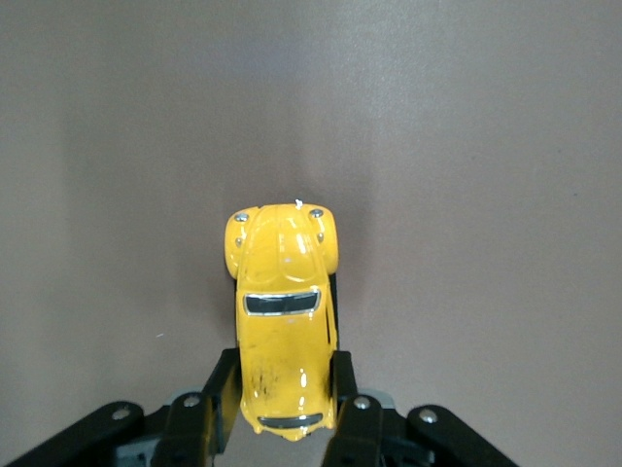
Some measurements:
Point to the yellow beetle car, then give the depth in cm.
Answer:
x=281, y=311, 13.8cm
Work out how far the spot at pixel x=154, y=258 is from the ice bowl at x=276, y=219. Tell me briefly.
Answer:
I can't see the ice bowl here.
